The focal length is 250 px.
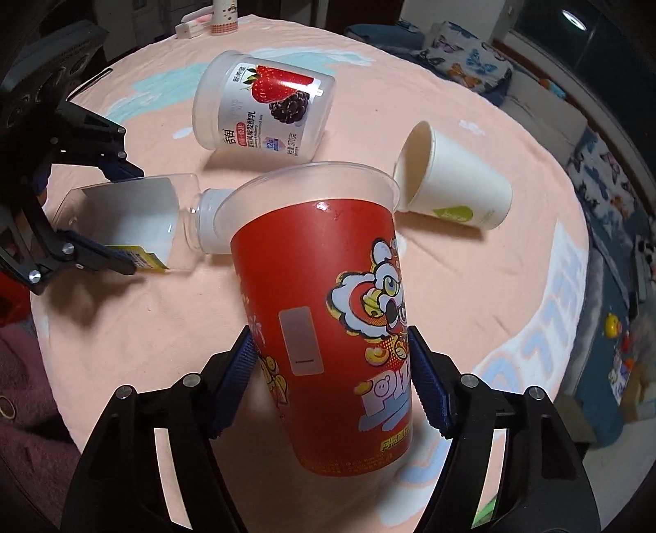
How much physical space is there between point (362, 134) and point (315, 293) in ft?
0.58

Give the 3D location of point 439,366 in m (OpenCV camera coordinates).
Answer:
(0.038, 0.036, 0.078)

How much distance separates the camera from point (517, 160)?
0.24 metres

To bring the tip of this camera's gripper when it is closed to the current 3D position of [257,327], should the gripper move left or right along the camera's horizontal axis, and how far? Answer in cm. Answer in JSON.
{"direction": "left", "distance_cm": 2.7}

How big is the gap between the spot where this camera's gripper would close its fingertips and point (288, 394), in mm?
55

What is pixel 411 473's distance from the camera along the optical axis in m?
0.10

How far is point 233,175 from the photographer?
0.16 m

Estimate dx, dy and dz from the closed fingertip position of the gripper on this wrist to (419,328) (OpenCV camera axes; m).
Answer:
(0.048, -0.001, 0.001)

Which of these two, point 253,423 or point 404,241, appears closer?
point 253,423

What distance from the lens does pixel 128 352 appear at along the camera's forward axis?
9.9 cm

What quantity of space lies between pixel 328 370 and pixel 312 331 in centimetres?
1.3

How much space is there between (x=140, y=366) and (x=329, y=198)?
0.421ft

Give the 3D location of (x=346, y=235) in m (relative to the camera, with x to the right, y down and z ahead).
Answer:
(0.005, -0.008, 0.076)

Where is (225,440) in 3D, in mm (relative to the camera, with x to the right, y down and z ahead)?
(-52, 87, 93)

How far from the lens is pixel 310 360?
72 mm

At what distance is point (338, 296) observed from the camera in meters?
0.07

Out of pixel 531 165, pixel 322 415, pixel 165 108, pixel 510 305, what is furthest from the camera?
pixel 531 165

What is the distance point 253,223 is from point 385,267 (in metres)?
0.04

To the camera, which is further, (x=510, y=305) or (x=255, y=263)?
(x=510, y=305)

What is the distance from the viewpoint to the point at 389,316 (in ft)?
0.26

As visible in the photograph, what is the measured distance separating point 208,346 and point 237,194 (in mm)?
78

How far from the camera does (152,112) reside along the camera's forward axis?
195mm

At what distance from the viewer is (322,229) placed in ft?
0.24

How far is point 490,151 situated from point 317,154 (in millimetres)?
207

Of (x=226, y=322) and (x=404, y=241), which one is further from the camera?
(x=404, y=241)

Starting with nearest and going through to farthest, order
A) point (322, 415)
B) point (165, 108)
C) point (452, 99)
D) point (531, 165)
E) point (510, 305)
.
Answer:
point (322, 415), point (510, 305), point (165, 108), point (531, 165), point (452, 99)

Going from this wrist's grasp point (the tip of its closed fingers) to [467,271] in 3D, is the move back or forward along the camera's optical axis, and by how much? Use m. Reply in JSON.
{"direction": "forward", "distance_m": 0.022}
